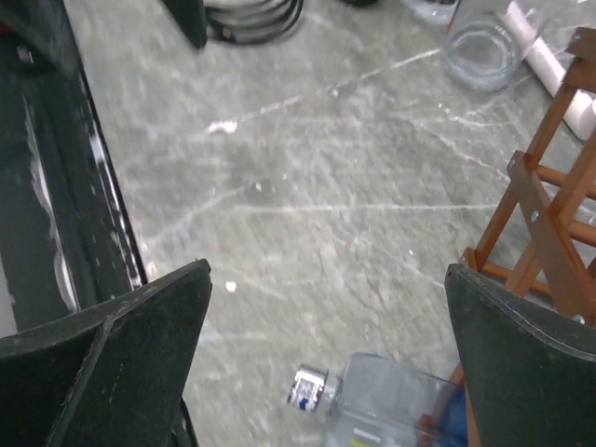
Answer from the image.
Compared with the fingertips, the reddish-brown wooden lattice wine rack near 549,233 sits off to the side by 128 millimeters to the right.
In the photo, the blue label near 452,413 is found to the right of the gripper.
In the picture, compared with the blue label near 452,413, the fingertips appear higher.
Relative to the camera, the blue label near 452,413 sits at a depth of 295 millimeters.
